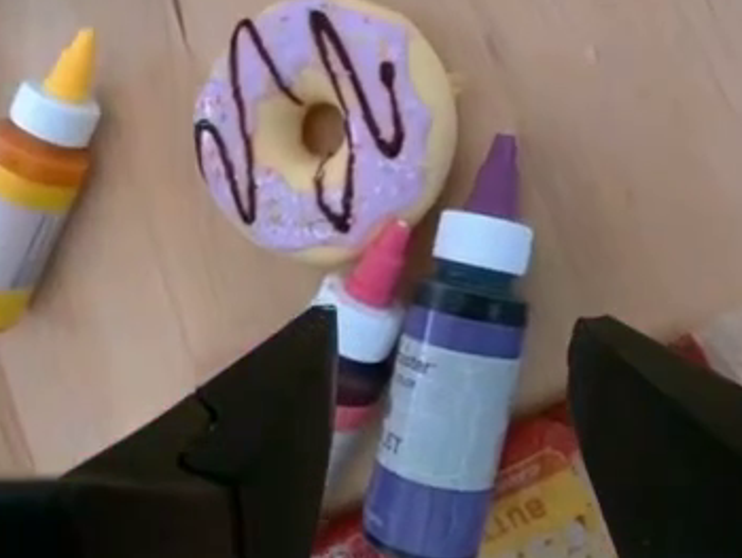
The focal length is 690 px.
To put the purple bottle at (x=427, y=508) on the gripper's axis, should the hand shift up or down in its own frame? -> Down
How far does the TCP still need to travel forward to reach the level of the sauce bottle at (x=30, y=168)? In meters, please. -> 0.135 meters
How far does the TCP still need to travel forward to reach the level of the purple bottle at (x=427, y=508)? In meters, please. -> 0.049 meters
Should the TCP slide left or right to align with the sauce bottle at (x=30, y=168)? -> Left
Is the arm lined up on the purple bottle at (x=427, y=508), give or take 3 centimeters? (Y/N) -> N
